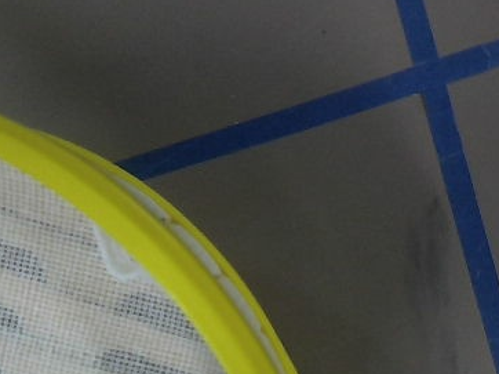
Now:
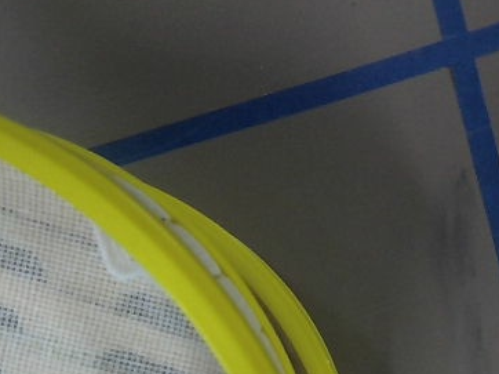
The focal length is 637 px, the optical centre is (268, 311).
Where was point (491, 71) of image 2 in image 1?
[462, 96]
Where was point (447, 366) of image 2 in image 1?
out of view
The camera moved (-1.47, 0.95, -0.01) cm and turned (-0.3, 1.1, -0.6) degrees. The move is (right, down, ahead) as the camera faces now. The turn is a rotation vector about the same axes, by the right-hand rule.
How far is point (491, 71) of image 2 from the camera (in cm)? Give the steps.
In image 1: (462, 96)
Lens distortion: small
Corrected for the turn = (462, 96) rotated by (0.3, -1.1, 0.6) degrees = (451, 95)
Shift in x = 451 − 491 = -40 px
Pixels from centre = 451 − 268 = 183 px
Depth = (focal length × move right − pixels from centre × move ahead) / shift = (637 × (-1.47) − 183 × (-0.01)) / (-40) = (-936.39 − (-1.83)) / (-40) = -934.56 / (-40) = 23.4 cm
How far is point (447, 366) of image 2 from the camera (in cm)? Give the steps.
In image 1: out of view, so can't triangulate
Depth by eye ≈ 24.7 cm
